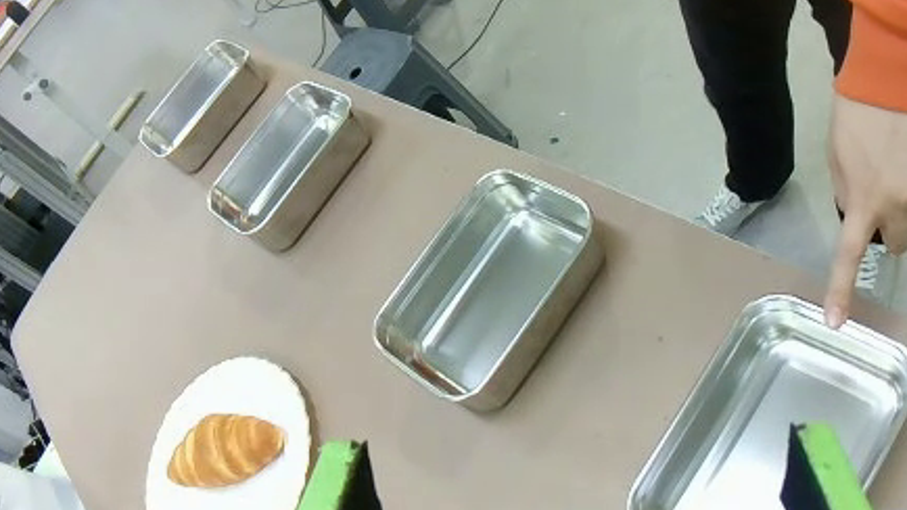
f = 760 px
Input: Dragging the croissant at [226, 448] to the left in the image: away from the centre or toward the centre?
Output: away from the centre
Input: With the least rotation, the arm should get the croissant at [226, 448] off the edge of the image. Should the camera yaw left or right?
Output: right
